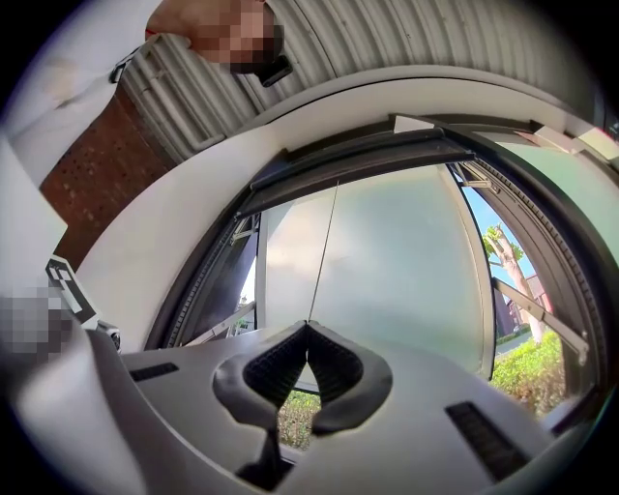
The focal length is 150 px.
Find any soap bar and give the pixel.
Not found.
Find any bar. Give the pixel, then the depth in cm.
x=347, y=160, 48.5 centimeters
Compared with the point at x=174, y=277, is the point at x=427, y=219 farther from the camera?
Yes.
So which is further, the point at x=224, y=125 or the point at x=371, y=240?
point at x=224, y=125
